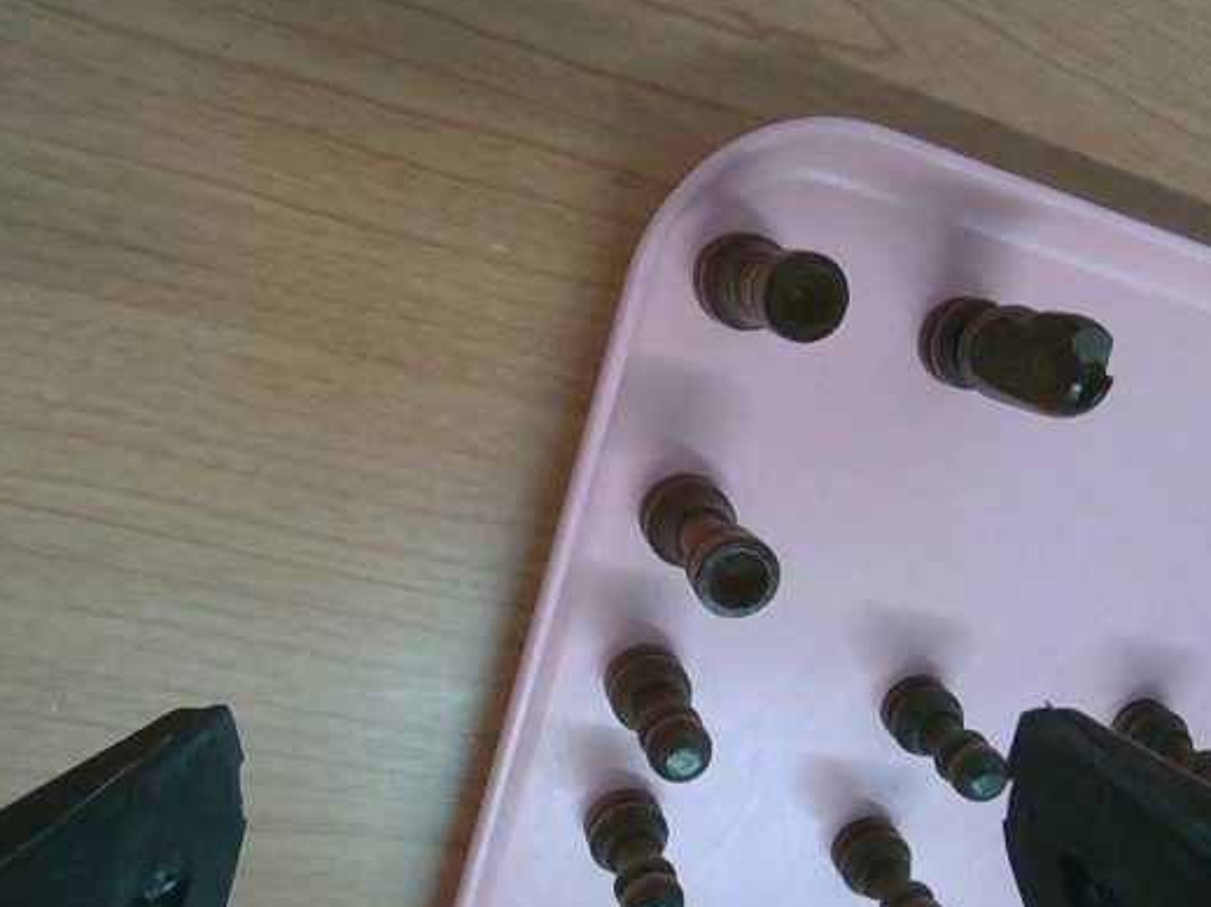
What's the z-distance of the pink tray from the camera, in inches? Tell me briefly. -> Approximately 7.7 inches.
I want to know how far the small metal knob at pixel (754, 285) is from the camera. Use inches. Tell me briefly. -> Roughly 5.3 inches.
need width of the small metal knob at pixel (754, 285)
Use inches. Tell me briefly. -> 0.5 inches or so.
